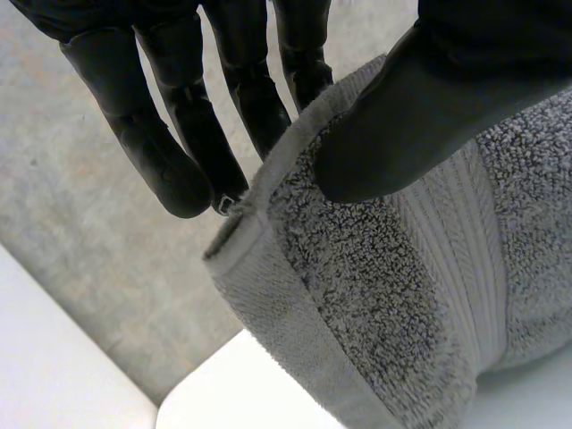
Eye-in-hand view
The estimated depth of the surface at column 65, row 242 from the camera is 607 millimetres.
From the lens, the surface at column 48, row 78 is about 582 millimetres away.
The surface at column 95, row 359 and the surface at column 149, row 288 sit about 143 millimetres from each other.
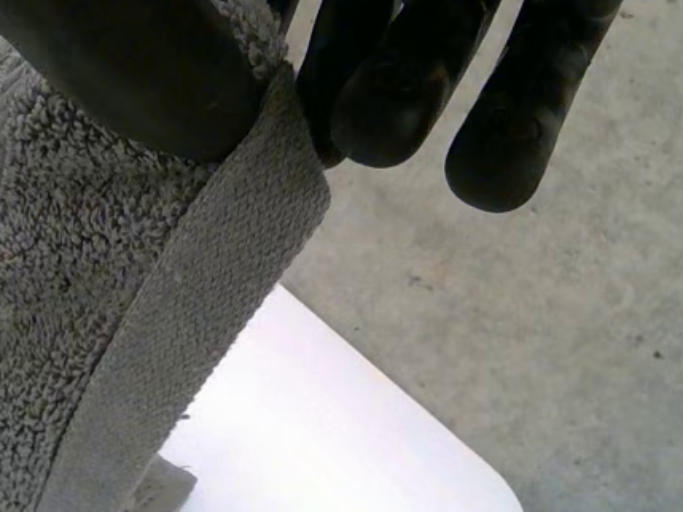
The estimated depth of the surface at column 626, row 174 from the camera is 635 millimetres.
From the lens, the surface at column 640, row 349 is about 662 millimetres away.
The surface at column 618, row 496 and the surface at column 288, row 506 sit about 388 millimetres from each other.
